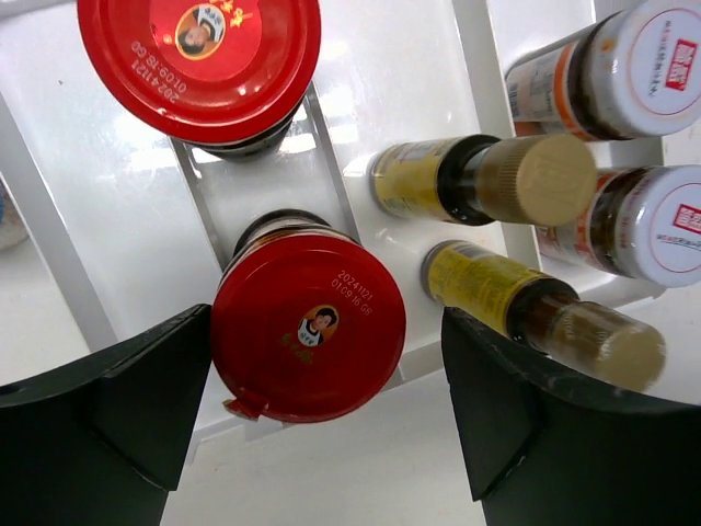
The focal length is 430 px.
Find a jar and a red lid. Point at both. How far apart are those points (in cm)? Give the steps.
Jar: at (639, 230), depth ≈ 20.6 cm
Red lid: at (213, 71), depth ≈ 12.1 cm
Offset across the image ≈ 18.5 cm
Depth offset = 20.6 - 12.1 = 8.5 cm
Total distance = √(offset across the image² + depth offset²) = √(18.5² + 8.5²) = 20.4 cm
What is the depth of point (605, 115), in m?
0.200
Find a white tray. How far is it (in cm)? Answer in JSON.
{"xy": [137, 216], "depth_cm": 25.1}
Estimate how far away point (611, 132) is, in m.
0.207
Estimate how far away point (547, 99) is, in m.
0.231
